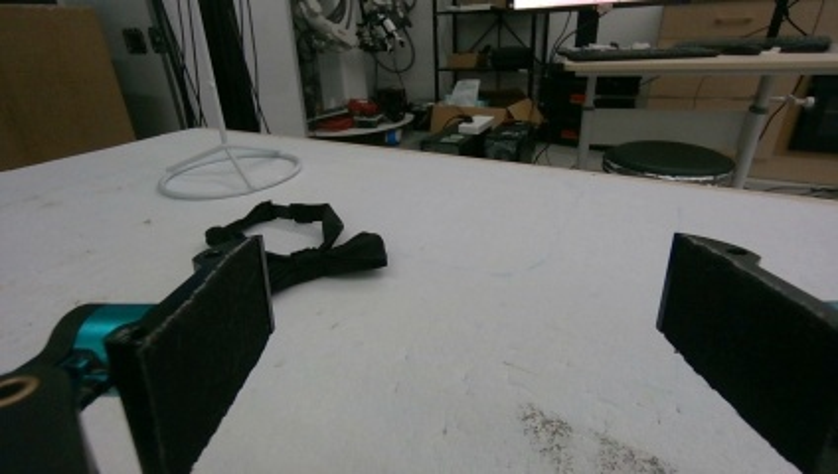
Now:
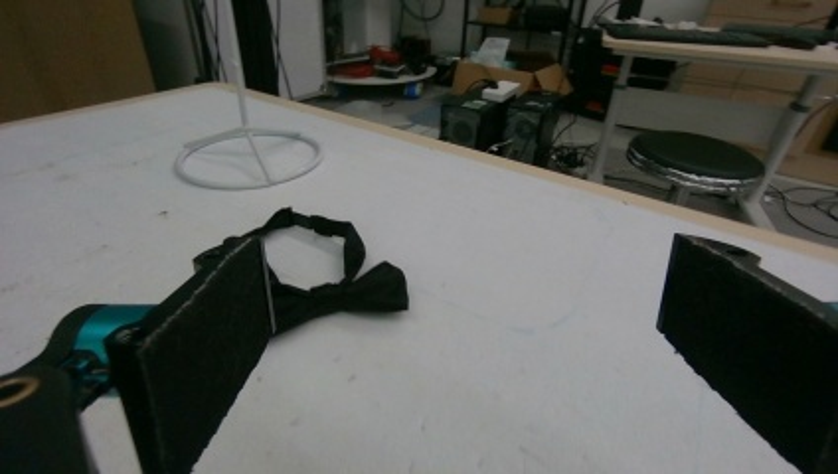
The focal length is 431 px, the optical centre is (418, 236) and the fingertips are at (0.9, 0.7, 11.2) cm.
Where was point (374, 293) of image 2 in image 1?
[354, 254]
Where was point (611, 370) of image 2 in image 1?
[589, 295]
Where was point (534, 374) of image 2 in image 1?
[514, 305]
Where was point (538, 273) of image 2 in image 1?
[514, 232]
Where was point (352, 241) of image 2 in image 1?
[330, 219]
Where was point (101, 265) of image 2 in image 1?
[85, 265]
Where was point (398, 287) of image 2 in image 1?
[376, 247]
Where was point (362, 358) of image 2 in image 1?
[344, 310]
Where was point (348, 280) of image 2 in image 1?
[327, 245]
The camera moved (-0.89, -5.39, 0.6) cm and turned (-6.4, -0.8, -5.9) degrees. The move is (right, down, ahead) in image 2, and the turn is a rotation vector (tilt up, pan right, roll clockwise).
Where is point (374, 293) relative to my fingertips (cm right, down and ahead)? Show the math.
In image 1: (354, 254)
Lens distortion: small
Corrected for the turn = (354, 254) rotated by (6.4, 0.8, 5.9) degrees = (361, 200)
Parallax in y = 200 − 293 = -93 px
Pixels from centre = 200 − 236 = -36 px
Depth = (focal length × move down − pixels from centre × move ahead) / parallax = (431 × (-5.39) − (-36) × 0.6) / (-93) = (-2323.09 − (-21.6)) / (-93) = -2301.49 / (-93) = 24.7 cm
Right of the camera = (x − centre x) × depth / focal length = (374 − 418) × 24.7 / 431 = -2.5 cm
Down from the camera = (y − centre y) × depth / focal length = (293 − 236) × 24.7 / 431 = 3.3 cm
From the fingertips = (right, down, depth) − fingertips = (-2.5, 3.3, 24.7) − (0.9, 0.7, 11.2) = (-3.4, 2.6, 13.5) cm
Would closing now pinch that exact spot? no
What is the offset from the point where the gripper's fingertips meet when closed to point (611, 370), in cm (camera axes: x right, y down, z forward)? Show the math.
In image 1: (589, 295)
Lens distortion: small
Corrected for the turn = (589, 295) rotated by (6.4, 0.8, 5.9) degrees = (590, 264)
Parallax in y = 264 − 370 = -106 px
Pixels from centre = 264 − 236 = 28 px
Depth = (focal length × move down − pixels from centre × move ahead) / parallax = (431 × (-5.39) − 28 × 0.6) / (-106) = (-2323.09 − 16.8) / (-106) = -2339.89 / (-106) = 22.1 cm
Right of the camera = (x − centre x) × depth / focal length = (611 − 418) × 22.1 / 431 = 9.9 cm
Down from the camera = (y − centre y) × depth / focal length = (370 − 236) × 22.1 / 431 = 6.9 cm
From the fingertips = (right, down, depth) − fingertips = (9.9, 6.9, 22.1) − (0.9, 0.7, 11.2) = (9.0, 6.2, 10.9) cm
Would closing now pinch that exact spot? no
